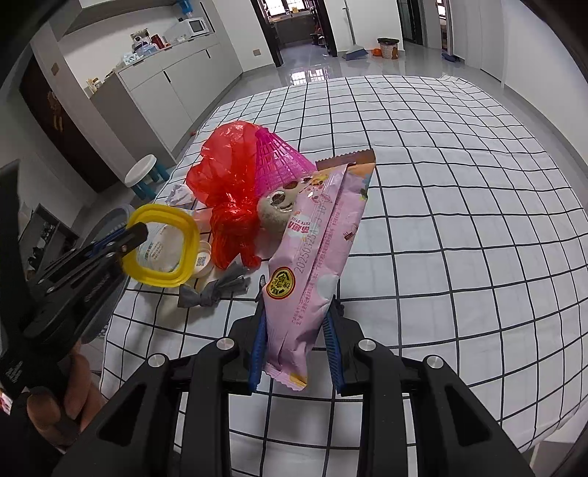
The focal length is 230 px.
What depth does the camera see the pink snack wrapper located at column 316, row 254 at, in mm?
104 millimeters
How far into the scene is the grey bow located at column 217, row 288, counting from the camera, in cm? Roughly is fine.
19 centimeters
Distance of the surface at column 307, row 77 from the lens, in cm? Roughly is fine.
177 centimeters
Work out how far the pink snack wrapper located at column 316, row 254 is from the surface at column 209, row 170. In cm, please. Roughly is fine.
15 centimeters
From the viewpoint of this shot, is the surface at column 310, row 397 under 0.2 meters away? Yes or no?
yes
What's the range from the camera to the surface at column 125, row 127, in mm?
1029 millimeters
